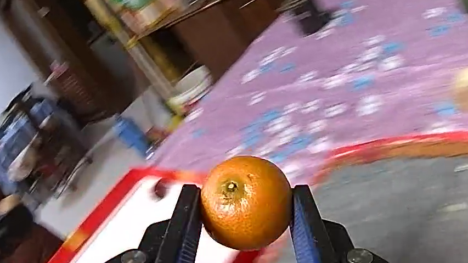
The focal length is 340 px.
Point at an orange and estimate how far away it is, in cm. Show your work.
Pixel: (244, 194)
Opposite edges: (246, 156), (246, 250)
Apparent span = 250 - 156 = 94 px
Physical span ≈ 3.2 cm
Depth = focal length · physical span / apparent span = 340 · 3.2 / 94 = 11.6 cm
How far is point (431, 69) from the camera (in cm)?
30.9
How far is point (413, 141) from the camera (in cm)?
24.1
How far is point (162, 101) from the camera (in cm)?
256.4
